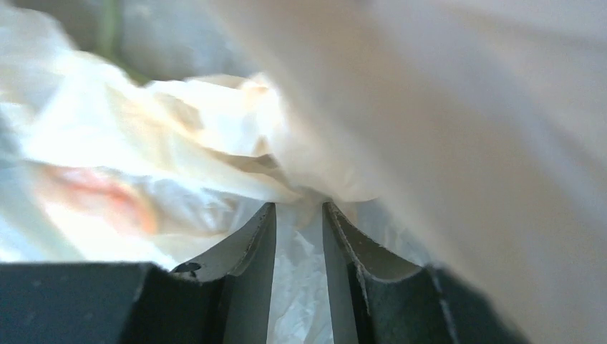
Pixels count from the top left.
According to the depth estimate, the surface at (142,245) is 146 mm from the camera.
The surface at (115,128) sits 130 mm from the camera.
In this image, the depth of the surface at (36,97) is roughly 133 mm.
